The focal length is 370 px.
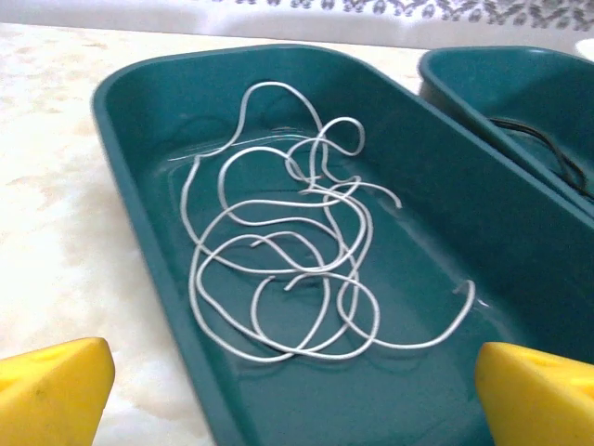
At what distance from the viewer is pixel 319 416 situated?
14.6 centimetres

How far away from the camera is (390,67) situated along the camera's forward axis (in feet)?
1.29

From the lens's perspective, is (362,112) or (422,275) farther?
(362,112)

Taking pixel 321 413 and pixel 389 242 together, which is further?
pixel 389 242

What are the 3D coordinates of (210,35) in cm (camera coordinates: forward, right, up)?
(40.3, -9.0, 21.1)

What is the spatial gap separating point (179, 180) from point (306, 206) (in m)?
0.08

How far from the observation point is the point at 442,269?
201 millimetres

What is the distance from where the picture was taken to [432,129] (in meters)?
0.20

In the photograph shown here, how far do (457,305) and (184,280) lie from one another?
140 mm

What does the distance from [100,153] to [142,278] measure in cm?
11.2

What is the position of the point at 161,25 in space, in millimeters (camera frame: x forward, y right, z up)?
(391, -139, 216)

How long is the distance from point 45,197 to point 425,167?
0.22 meters

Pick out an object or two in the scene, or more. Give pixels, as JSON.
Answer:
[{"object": "white cable", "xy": [287, 260]}]

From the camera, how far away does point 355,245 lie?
20.5cm

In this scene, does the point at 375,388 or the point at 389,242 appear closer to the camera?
the point at 375,388

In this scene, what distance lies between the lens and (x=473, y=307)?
18.7cm

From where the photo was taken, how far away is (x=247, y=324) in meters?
0.17

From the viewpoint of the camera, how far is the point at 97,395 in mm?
89
